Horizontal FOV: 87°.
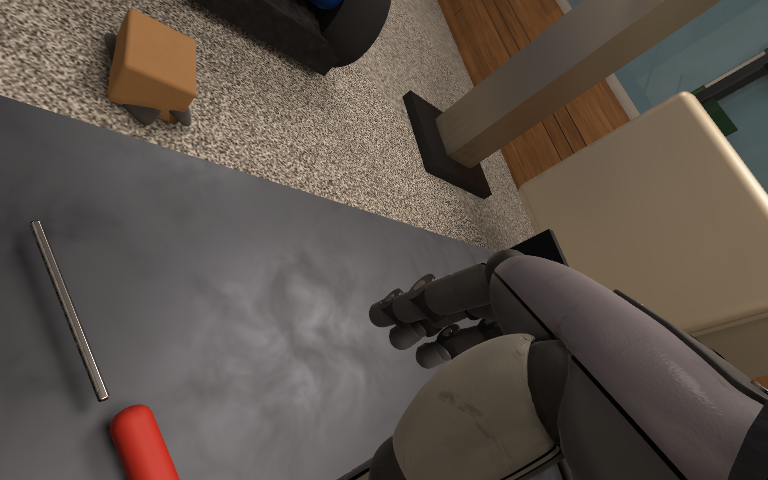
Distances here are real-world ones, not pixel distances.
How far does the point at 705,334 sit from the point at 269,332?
6.809 ft

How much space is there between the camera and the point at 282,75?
2.090m

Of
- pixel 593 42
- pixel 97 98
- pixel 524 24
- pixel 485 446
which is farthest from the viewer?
pixel 524 24

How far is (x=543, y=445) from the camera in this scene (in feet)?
0.233

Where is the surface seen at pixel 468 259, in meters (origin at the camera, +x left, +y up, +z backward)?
(-0.151, -0.035, -0.730)

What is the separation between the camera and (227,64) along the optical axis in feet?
5.992

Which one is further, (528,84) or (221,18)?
(528,84)

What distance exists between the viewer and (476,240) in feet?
9.328

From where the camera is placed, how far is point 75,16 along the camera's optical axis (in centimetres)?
138.5

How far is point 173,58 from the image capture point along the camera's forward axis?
1367 mm

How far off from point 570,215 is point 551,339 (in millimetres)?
2080

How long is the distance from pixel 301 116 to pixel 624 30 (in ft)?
6.021

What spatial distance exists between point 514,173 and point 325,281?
3987mm

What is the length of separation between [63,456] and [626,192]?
205.1 centimetres

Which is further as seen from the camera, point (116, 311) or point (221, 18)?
point (221, 18)

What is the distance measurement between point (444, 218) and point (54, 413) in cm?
248.6

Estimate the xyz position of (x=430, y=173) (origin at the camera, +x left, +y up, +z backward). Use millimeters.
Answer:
(-319, 456, -2798)

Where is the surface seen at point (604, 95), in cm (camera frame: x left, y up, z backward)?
(-197.0, 129.1, -364.2)

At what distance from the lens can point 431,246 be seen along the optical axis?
658 millimetres

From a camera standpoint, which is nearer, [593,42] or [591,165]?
[591,165]

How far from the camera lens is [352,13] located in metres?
1.995

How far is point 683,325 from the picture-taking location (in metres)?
1.593

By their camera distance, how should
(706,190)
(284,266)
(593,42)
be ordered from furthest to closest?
(593,42) > (706,190) > (284,266)
